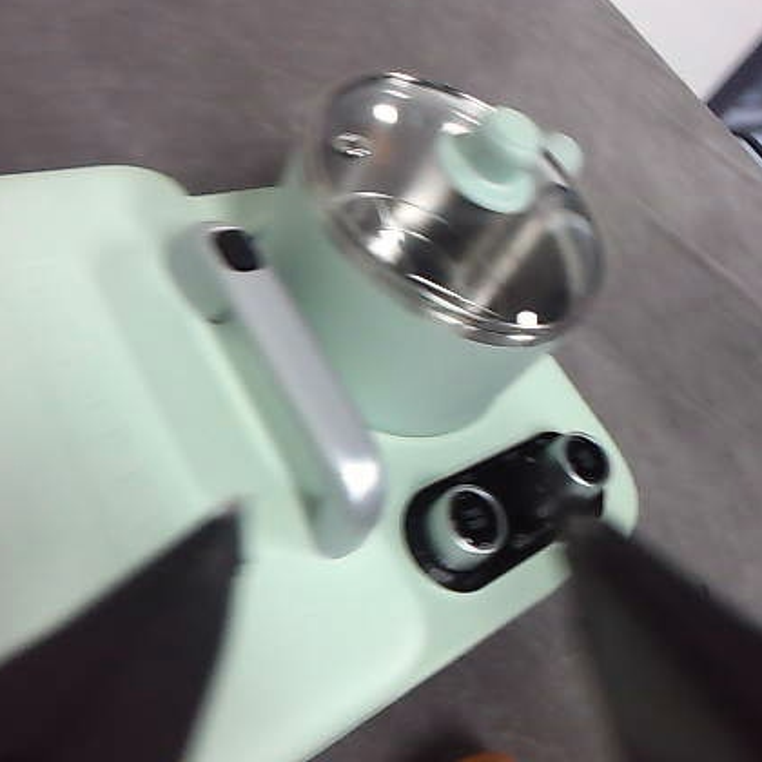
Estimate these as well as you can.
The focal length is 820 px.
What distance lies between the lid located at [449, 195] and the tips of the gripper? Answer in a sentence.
The separation between the fingertips and the lid located at [449, 195] measures 26.0 cm.
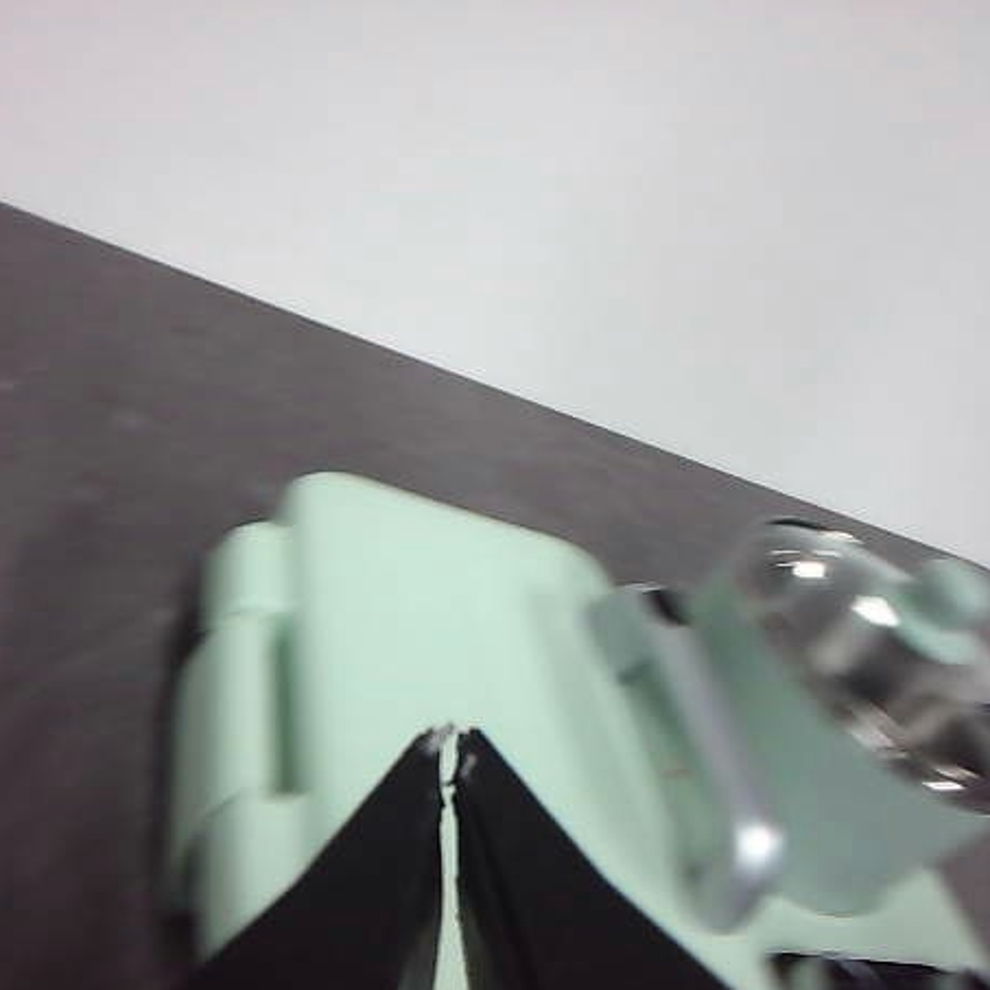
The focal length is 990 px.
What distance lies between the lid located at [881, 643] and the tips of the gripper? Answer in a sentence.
The separation between the fingertips and the lid located at [881, 643] measures 35.0 cm.
